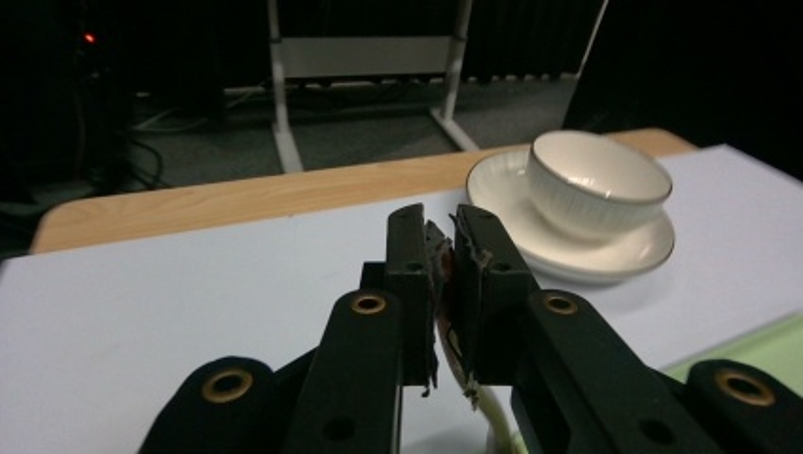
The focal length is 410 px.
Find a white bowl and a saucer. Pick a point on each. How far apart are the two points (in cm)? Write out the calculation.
White bowl: pixel (595, 174), depth ≈ 38.2 cm
Saucer: pixel (625, 260), depth ≈ 33.6 cm
Gap in the image plane ≈ 7.6 cm
Depth gap = 38.2 − 33.6 = 4.6 cm
Straight-line distance = √(gap in the image plane² + depth gap²) = √(7.6² + 4.6²) = 8.9 cm
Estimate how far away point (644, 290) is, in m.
0.33
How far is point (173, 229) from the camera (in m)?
0.36
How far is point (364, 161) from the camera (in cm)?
164.5
